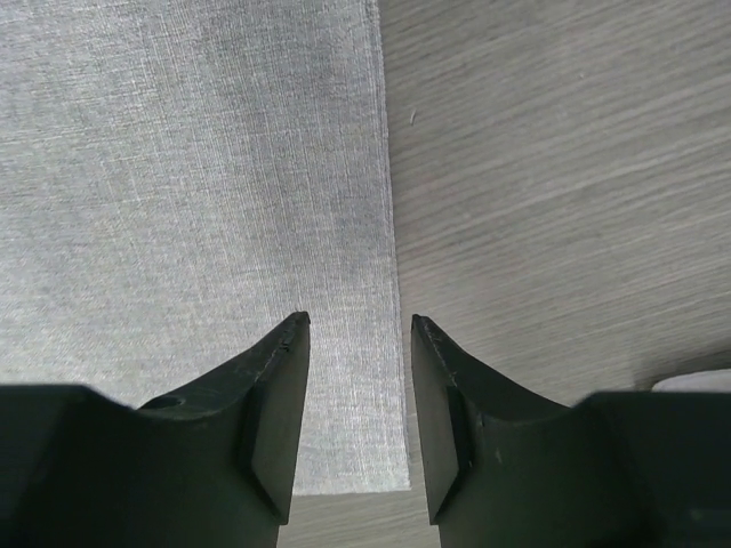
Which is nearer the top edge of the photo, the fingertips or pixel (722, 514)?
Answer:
The fingertips are closer to the top edge than pixel (722, 514).
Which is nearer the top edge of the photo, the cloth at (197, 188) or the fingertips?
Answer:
The cloth at (197, 188) is nearer the top of the photo than the fingertips.
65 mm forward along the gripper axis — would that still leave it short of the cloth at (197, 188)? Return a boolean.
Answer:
False
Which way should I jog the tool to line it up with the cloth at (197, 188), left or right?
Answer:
For the cloth at (197, 188), it's left.
